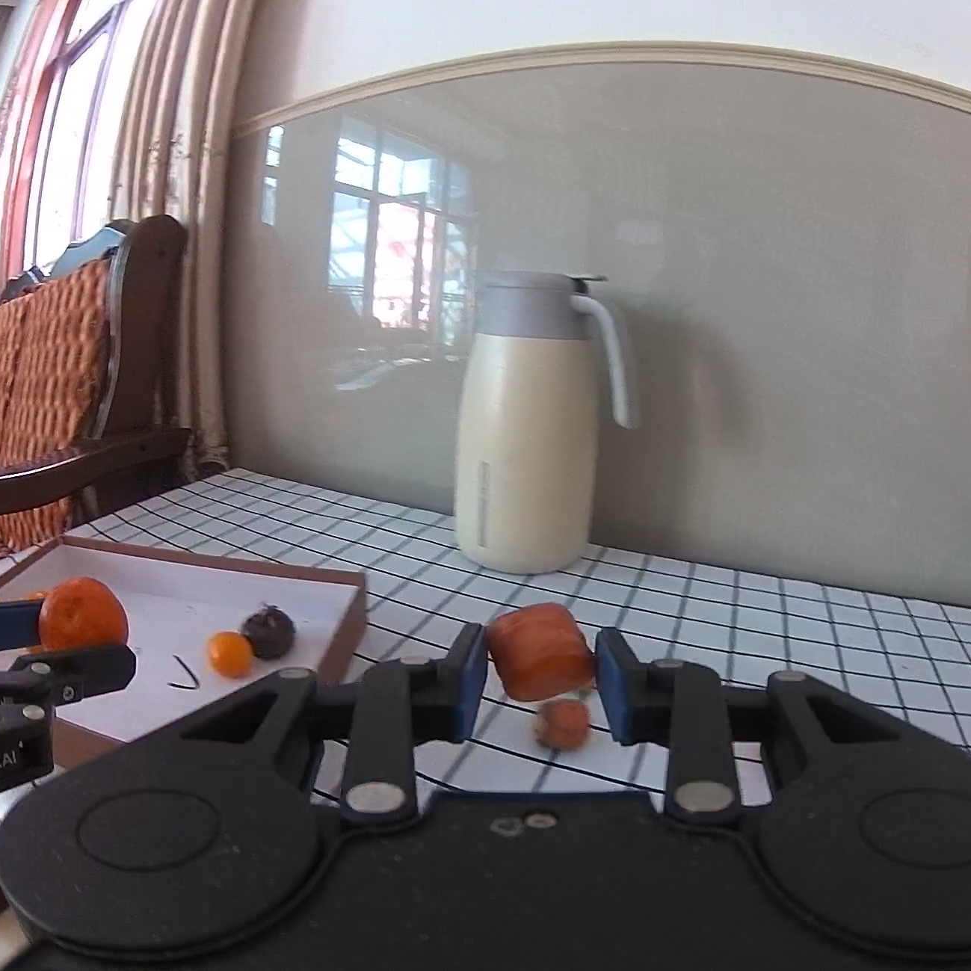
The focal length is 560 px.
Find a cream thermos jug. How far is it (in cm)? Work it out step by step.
Position in the image: (528, 402)
Endpoints: (535, 573), (559, 274)
Apparent size = √((559 - 535)² + (573 - 274)²) = 300 px
True size ≈ 27.6 cm
Depth = focal length · true size / apparent size = 560 · 27.6 / 300 = 51.5 cm
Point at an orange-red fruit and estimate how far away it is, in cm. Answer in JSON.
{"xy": [79, 611], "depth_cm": 15.0}
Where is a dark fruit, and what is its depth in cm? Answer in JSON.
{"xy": [270, 632], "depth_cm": 35.7}
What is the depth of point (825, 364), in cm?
51.1
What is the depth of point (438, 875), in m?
0.045
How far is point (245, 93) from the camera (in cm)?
64.4
